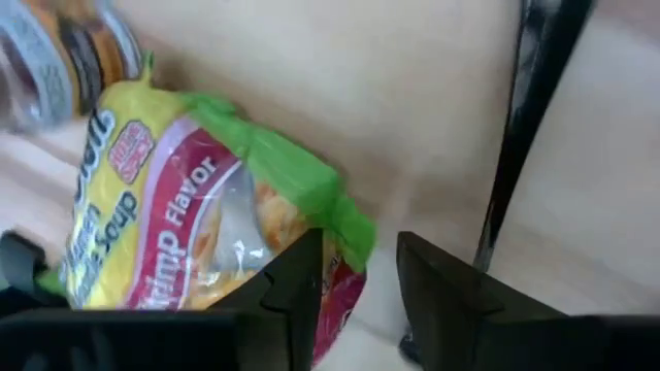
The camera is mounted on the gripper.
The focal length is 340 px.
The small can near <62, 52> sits 10.6 centimeters from the gripper's fingertips.
